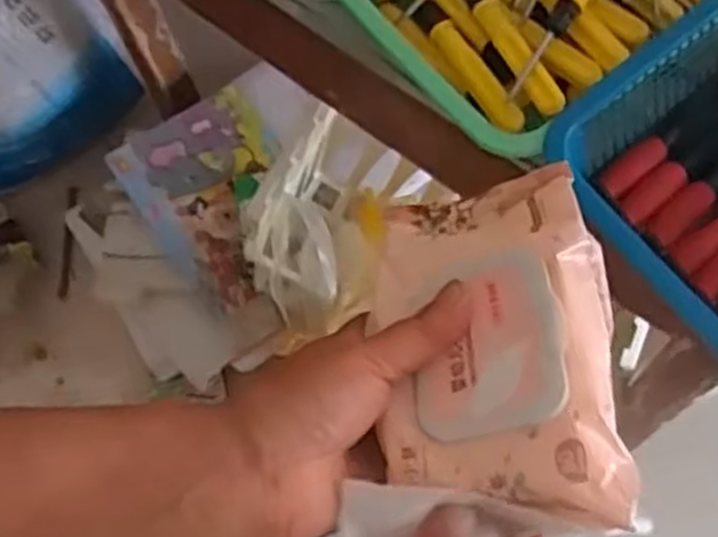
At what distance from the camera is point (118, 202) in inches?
51.60

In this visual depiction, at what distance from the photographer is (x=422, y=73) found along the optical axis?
1.942ft

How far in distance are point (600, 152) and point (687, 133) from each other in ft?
0.206

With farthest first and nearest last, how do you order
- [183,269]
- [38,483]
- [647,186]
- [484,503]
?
[183,269] > [647,186] > [484,503] > [38,483]

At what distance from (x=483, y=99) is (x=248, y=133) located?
27.44 inches

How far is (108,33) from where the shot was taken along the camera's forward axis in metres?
1.354

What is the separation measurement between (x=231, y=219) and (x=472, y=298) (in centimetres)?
86.5

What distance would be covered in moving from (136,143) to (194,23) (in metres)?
0.235

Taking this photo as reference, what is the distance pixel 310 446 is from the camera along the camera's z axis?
331mm

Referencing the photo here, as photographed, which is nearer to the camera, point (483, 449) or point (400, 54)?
point (483, 449)

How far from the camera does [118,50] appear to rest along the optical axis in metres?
1.391

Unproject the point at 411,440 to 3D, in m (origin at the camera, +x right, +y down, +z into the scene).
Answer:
(0.022, 0.071, 0.360)

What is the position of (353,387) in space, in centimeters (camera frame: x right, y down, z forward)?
(-0.2, 4.7, 34.3)

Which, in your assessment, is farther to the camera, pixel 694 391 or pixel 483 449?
pixel 694 391

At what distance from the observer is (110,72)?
1449 millimetres

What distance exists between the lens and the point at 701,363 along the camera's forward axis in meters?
0.756

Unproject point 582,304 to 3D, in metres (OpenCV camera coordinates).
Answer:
(0.094, 0.015, 0.366)

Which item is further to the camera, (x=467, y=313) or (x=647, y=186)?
(x=647, y=186)

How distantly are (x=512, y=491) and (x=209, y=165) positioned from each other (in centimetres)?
96.3

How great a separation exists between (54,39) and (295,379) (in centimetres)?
105.8

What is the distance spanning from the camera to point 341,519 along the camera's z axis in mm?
339

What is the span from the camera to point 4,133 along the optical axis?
1329mm

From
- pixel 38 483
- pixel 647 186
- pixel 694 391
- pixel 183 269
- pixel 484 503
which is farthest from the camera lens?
pixel 183 269
